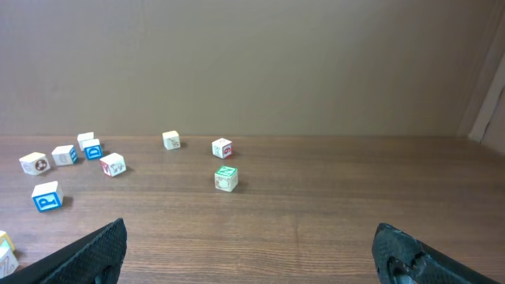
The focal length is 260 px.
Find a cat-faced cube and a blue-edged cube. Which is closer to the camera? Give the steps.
Cat-faced cube: pixel (113, 162), depth ≈ 46.0 cm
Blue-edged cube: pixel (91, 146), depth ≈ 52.2 cm
Depths: 46.0 < 52.2
Answer: cat-faced cube
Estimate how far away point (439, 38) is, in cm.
53.9
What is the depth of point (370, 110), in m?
0.61
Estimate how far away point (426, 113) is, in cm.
61.0
